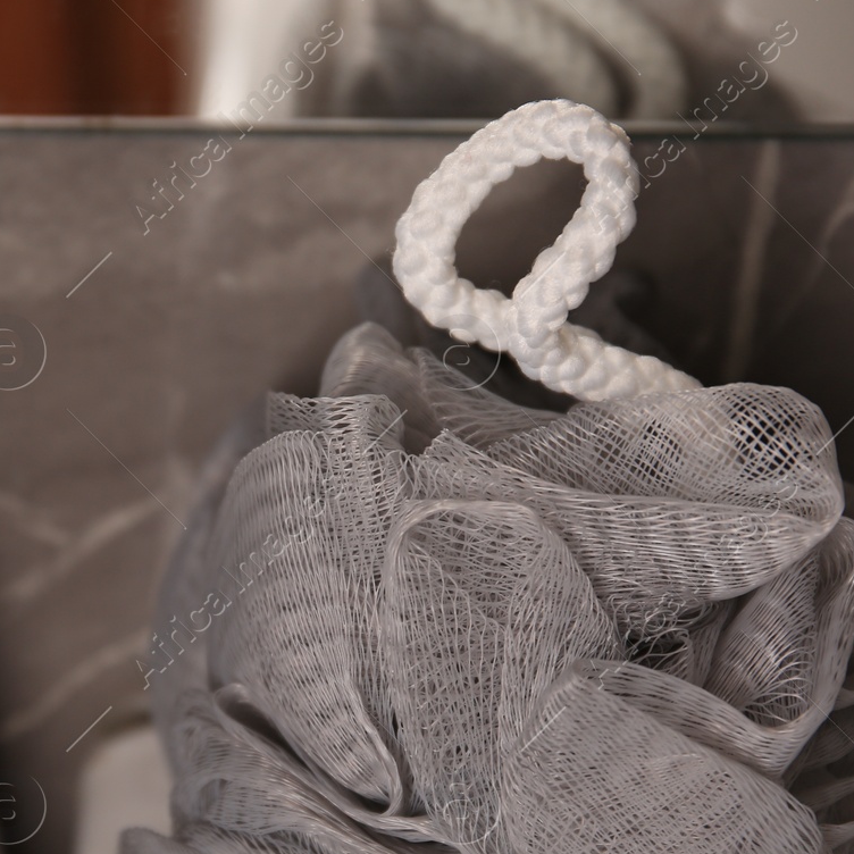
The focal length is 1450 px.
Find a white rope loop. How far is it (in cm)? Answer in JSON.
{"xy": [553, 267], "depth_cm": 19.3}
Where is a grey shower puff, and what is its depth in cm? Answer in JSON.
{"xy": [550, 731], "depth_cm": 17.7}
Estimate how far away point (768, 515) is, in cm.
17.6
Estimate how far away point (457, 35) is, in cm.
25.1
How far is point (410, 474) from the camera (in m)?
0.191
